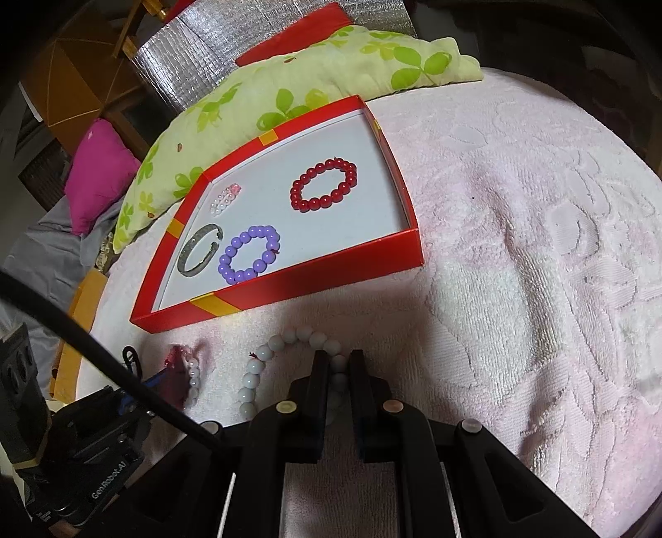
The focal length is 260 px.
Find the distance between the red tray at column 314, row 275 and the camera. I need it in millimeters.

Approximately 140 mm.

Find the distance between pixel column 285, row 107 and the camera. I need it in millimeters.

Approximately 313 mm.

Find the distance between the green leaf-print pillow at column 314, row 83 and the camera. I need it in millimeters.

Approximately 290 mm.

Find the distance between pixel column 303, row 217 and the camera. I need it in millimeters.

Approximately 195 mm.

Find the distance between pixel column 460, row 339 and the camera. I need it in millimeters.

Approximately 109 mm.

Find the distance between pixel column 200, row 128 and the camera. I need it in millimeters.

Approximately 343 mm.

